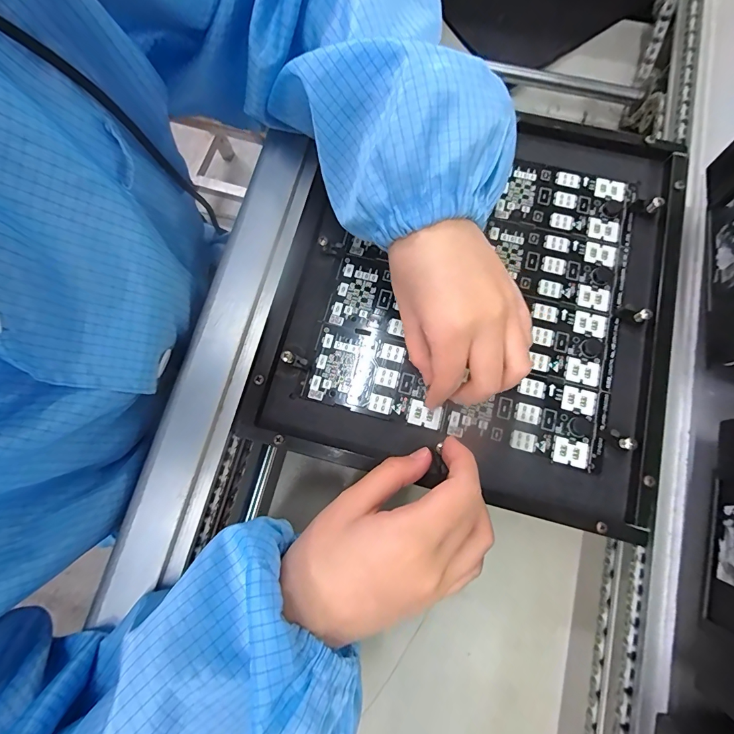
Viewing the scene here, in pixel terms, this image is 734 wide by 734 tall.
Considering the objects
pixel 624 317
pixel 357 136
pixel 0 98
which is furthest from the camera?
pixel 624 317

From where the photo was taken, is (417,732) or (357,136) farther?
(417,732)

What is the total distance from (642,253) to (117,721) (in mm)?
403

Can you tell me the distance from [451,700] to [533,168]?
0.44m

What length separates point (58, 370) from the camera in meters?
0.19

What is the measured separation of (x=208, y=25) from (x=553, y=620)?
1.667 ft

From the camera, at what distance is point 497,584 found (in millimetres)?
333

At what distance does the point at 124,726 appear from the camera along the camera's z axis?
0.15 meters

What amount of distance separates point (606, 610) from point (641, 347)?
0.606ft

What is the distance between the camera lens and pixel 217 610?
0.18 metres

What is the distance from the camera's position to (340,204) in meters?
0.24

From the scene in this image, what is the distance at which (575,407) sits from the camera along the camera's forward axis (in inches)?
10.35

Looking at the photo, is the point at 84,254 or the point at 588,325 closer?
the point at 84,254

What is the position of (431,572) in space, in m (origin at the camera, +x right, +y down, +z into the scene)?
(0.029, 0.092, 0.172)

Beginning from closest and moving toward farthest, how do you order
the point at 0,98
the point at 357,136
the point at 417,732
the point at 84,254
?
the point at 0,98 < the point at 84,254 < the point at 357,136 < the point at 417,732

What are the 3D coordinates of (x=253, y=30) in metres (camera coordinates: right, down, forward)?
(-0.069, -0.203, 0.231)

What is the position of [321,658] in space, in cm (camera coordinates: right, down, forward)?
(-2.0, 12.8, 16.8)

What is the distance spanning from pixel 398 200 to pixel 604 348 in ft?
0.60

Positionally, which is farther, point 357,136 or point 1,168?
point 357,136

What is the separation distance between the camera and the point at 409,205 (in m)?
0.20

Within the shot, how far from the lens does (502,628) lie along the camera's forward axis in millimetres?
331

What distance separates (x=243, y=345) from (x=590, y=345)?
0.24 m

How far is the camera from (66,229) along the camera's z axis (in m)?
0.19
